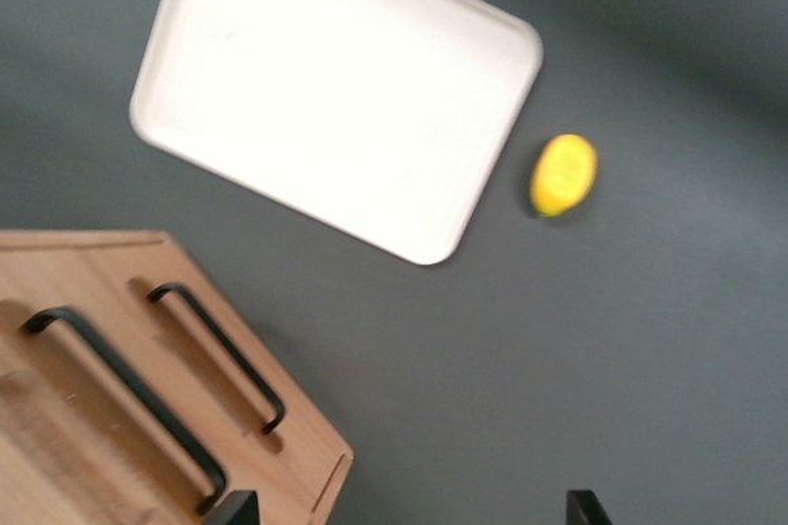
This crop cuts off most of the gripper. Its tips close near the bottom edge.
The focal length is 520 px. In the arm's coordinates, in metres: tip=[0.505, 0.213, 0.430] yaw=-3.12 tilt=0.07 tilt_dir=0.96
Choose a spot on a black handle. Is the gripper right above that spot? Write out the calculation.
Black handle: pixel (68, 314)
Going straight down, the gripper lands at: (449, 294)
Gap right in the picture: about -0.235 m
Gap up in the picture: about 0.028 m (measured parallel to the ground, though from here the point appears below the landing spot)
Picture right, in the arm's axes = (cos(yaw), sin(yaw)) = (cos(-3.12), sin(-3.12)) = (-1.000, -0.022)
Picture up, in the arm's axes = (-sin(yaw), cos(yaw)) = (0.022, -1.000)
Move = gap right * picture right + gap up * picture up = -0.235 * (-1.000, -0.022) + 0.028 * (0.022, -1.000) = (0.236, -0.023) m
Target = tip + move = (0.505, 0.213) + (0.236, -0.023) = (0.741, 0.190) m
Length of the move = sqrt(0.236^2 + (-0.023)^2) = 0.237 m
Lined up (within 0.02 m)? 0.237 >= 0.02, so no
